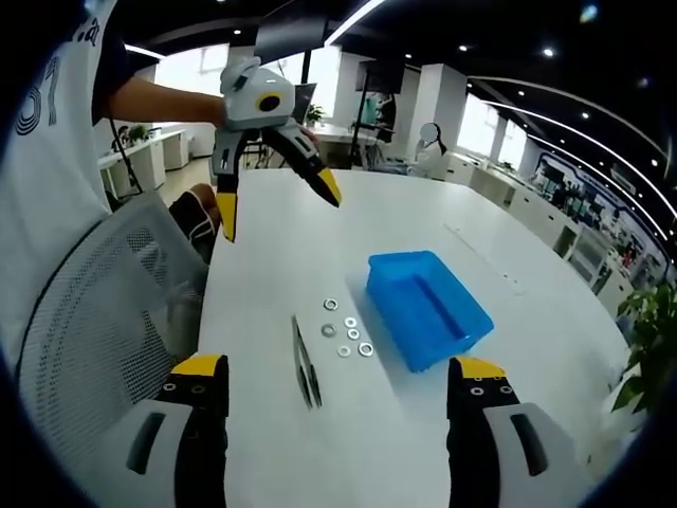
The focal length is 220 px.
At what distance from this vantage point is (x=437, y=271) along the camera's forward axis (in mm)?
335

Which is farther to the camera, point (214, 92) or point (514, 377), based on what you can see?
point (214, 92)

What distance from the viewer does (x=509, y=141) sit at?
13.258ft

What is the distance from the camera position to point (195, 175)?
9.075 feet

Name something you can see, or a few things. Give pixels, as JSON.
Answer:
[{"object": "mesh chair", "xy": [95, 318]}]

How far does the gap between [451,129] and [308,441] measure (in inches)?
192.16

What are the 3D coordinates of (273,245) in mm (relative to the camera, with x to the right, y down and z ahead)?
(-121, -26, 394)

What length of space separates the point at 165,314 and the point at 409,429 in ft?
1.091

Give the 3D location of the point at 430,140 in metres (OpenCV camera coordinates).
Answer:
(0.956, -1.267, 2.009)

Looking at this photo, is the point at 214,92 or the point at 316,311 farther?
the point at 214,92

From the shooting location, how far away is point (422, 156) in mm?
2015

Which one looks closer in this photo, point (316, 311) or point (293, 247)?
point (316, 311)

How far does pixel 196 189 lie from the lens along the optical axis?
0.821 m

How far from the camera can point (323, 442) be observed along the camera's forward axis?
157 millimetres

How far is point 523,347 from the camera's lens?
261 millimetres

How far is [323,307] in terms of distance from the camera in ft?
0.973

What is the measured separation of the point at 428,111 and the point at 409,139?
0.803 m

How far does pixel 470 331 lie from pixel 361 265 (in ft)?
0.687
